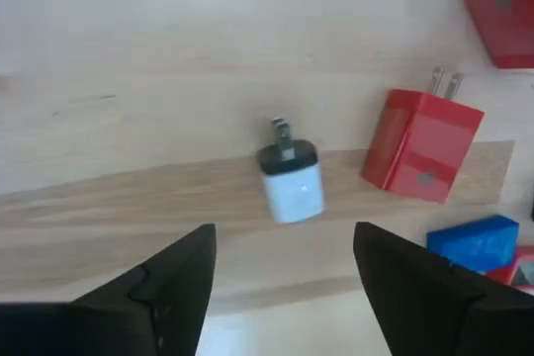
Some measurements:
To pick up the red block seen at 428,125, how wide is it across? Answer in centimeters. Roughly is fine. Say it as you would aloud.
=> Five centimetres
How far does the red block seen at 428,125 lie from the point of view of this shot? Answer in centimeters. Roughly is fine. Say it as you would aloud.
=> Seventeen centimetres
